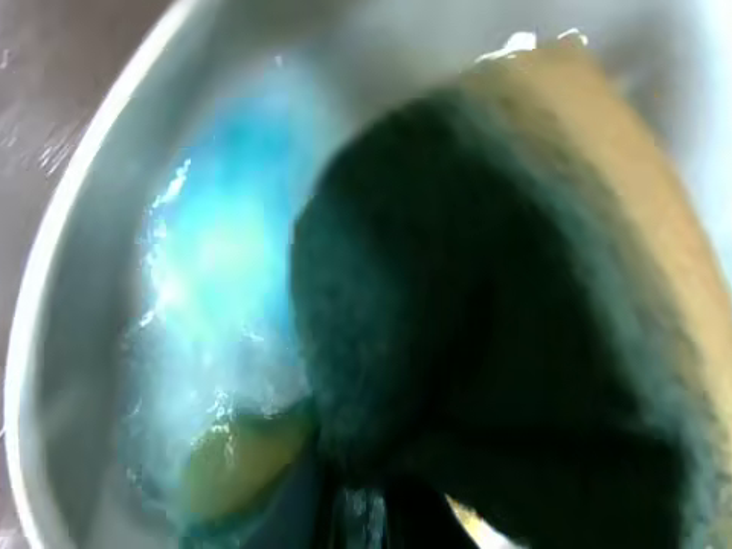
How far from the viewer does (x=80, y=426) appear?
89 millimetres

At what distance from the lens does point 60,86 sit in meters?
0.064

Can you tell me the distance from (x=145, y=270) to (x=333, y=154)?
3.6 cm

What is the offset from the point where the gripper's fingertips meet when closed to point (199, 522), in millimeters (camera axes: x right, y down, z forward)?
(-32, 16, 4)

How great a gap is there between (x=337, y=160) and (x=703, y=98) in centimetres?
8.1

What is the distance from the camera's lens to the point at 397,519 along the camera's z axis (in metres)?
0.062

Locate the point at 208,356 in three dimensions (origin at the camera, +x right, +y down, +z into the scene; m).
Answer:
(-0.028, 0.014, 0.087)

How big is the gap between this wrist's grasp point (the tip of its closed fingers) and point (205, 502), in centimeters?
3.2

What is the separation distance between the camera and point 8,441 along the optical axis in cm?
8.6

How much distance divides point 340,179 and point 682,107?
0.251ft

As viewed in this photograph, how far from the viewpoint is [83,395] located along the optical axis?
0.087m

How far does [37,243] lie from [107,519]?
0.201 feet

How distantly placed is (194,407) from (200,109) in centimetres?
5.3

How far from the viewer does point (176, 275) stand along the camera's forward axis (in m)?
0.080

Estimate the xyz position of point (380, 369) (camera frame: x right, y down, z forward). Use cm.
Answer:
(0.2, 1.5, 7.7)

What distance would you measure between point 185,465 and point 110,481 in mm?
15

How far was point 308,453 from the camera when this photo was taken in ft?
0.258

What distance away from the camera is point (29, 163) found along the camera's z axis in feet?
0.221

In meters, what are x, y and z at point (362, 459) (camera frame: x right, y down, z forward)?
(-0.001, 0.028, 0.074)

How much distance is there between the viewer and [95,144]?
0.220ft

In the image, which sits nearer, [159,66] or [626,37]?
[159,66]

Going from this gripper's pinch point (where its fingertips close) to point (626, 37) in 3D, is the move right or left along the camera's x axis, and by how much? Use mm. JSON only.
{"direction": "right", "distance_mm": 52}

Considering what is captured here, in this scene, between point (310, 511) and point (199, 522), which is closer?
point (310, 511)

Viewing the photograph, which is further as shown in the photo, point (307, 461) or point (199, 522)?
point (199, 522)
